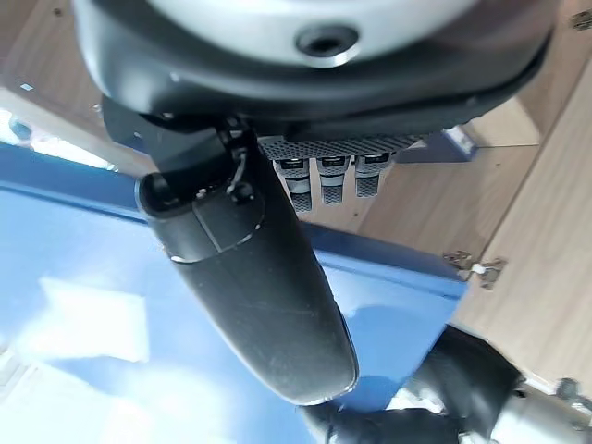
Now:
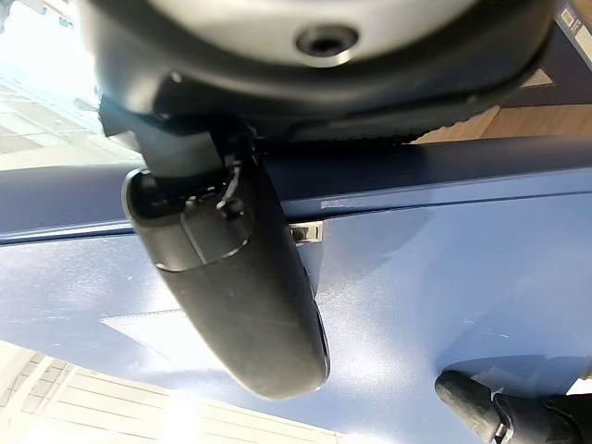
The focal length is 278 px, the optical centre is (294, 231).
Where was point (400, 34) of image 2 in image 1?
on the gripper
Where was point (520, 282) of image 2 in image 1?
hidden
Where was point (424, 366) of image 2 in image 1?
hidden
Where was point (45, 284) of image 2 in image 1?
out of view
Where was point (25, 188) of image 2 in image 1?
out of view
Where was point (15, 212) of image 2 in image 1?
out of view
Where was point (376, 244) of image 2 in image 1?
hidden
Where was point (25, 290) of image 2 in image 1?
out of view
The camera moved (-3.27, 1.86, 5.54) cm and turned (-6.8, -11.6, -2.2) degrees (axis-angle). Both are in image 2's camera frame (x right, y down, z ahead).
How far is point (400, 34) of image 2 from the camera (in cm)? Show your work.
Match in image 1: it moves with the camera, so can't triangulate
Estimated depth ≈ 4.3 cm
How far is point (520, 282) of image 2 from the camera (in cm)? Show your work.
Match in image 1: hidden, so can't triangulate
Estimated depth ≈ 10.9 cm
